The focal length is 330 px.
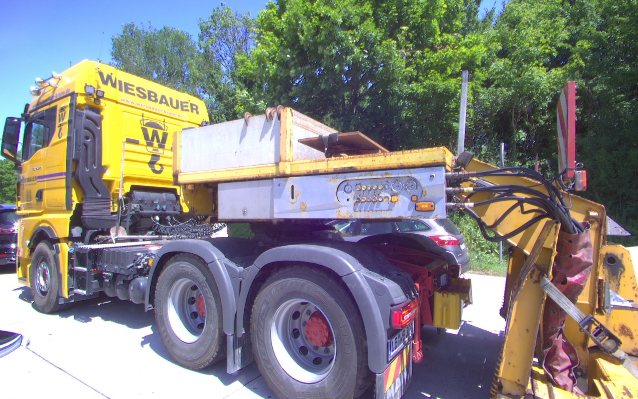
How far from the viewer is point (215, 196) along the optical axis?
11.4 feet

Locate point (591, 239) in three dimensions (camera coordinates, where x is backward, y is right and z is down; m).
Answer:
(-1.72, 1.44, 0.17)

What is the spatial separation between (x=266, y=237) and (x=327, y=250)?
103cm

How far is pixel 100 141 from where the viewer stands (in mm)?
4733

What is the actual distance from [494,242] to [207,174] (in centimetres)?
227

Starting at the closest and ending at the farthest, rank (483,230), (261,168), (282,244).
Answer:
(483,230) → (261,168) → (282,244)

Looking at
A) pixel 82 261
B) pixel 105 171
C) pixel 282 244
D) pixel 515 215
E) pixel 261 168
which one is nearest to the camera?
pixel 515 215

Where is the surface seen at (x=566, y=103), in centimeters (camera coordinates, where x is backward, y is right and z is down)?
(-178, 134, -53)

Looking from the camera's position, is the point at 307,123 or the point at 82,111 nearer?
the point at 307,123

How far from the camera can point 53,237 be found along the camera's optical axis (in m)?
4.67

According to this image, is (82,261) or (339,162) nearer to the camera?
(339,162)

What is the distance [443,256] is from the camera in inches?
145

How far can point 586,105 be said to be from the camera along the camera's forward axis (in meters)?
1.59

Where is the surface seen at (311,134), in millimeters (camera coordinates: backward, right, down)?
(-2636, -64, -550)

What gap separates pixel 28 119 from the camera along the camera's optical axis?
5.46m

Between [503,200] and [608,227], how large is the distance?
570 mm

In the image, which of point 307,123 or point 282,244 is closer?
point 307,123

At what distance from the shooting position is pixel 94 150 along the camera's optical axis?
4.73m

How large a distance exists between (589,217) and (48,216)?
632 centimetres

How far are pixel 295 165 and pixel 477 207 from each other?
120cm

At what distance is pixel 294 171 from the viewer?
2.37 meters

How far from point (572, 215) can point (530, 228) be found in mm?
416

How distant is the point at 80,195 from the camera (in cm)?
472
